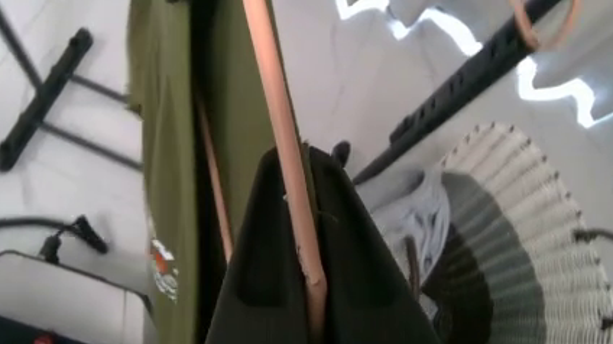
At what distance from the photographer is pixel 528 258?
2.897ft

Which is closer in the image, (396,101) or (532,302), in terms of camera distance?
(532,302)

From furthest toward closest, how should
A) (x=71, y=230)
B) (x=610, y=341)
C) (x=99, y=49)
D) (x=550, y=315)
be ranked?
1. (x=99, y=49)
2. (x=71, y=230)
3. (x=550, y=315)
4. (x=610, y=341)

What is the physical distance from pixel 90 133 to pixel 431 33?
97.7cm

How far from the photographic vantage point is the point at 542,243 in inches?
33.21

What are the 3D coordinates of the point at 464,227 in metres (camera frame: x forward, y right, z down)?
(1.018, 0.325, 0.116)

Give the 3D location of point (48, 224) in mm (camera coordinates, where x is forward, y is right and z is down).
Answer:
(976, -567, 116)

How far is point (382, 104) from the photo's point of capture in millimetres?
1297

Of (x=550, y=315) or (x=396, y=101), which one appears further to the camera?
(x=396, y=101)

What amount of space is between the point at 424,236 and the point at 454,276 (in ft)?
1.616

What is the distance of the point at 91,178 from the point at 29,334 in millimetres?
417

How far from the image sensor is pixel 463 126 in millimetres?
1336

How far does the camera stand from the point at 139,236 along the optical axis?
101.7 cm

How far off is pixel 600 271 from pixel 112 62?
1.086 meters

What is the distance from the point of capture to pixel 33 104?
1021 millimetres

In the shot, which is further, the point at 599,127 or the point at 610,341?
the point at 599,127

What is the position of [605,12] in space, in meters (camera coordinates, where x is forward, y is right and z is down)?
(1.188, 0.702, -0.379)

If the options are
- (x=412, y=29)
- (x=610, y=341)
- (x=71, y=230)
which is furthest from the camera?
(x=412, y=29)

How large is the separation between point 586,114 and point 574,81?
0.361ft

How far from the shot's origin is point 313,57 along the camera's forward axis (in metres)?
1.288

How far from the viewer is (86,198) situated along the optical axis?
1.015 metres

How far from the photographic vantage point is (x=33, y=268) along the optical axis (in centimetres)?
71.5

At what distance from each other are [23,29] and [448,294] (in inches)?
47.40
